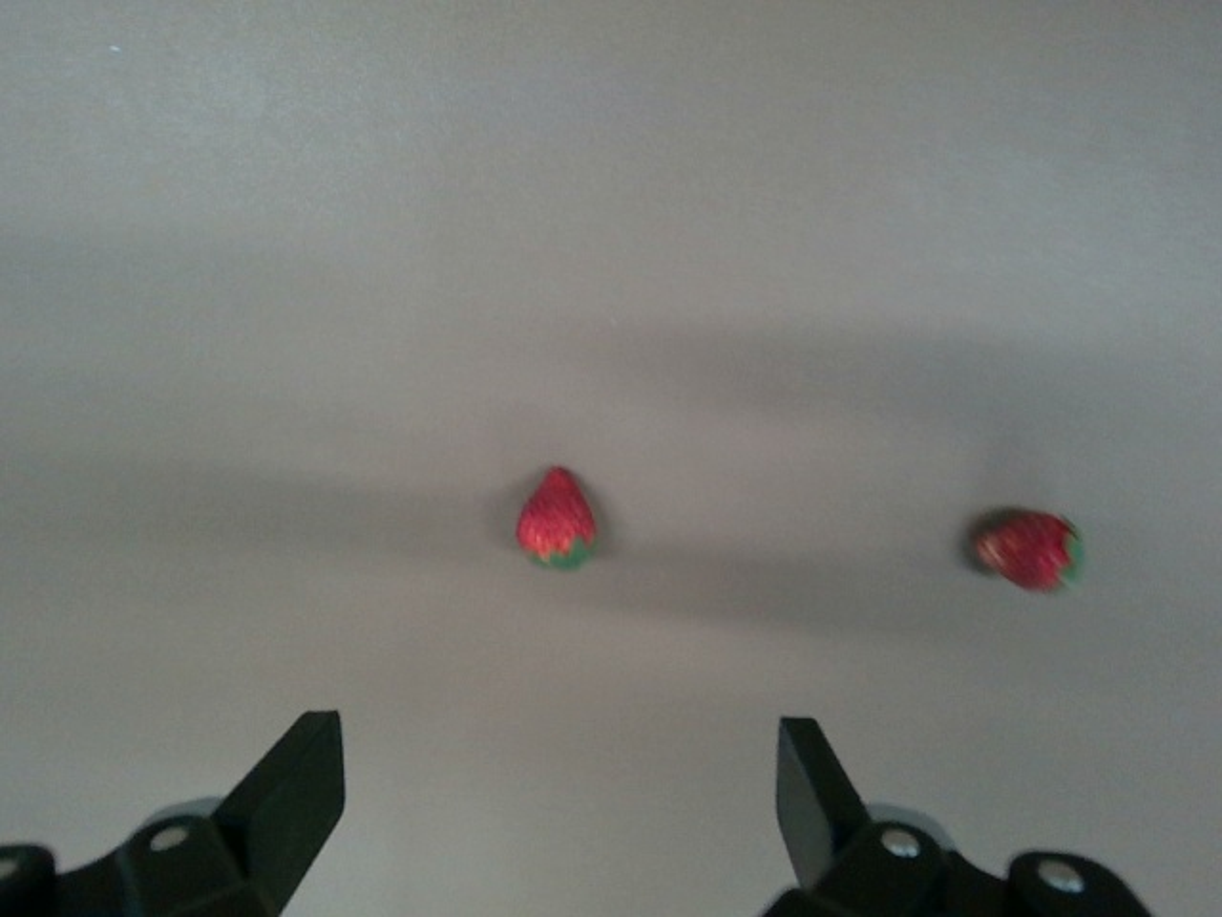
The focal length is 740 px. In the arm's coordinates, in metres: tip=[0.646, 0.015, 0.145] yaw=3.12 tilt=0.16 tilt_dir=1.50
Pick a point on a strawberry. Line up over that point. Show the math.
Strawberry: pixel (558, 520)
Where the gripper would land: (586, 531)
Offset right in the picture ≈ -0.011 m
Offset up in the picture ≈ 0.005 m
Picture right, in the arm's axes = (cos(yaw), sin(yaw)) = (cos(3.12), sin(3.12)) = (-1.000, 0.022)
Picture up, in the arm's axes = (-sin(yaw), cos(yaw)) = (-0.022, -1.000)
Move = offset right * picture right + offset up * picture up = -0.011 * (-1.000, 0.022) + 0.005 * (-0.022, -1.000) = (0.011, -0.005) m
Target = tip + move = (0.646, 0.015) + (0.011, -0.005) = (0.657, 0.010) m
Length of the move = sqrt(0.011^2 + (-0.005)^2) = 0.012 m
Lined up to begin with (within 0.02 m)? 0.012 < 0.02, so yes
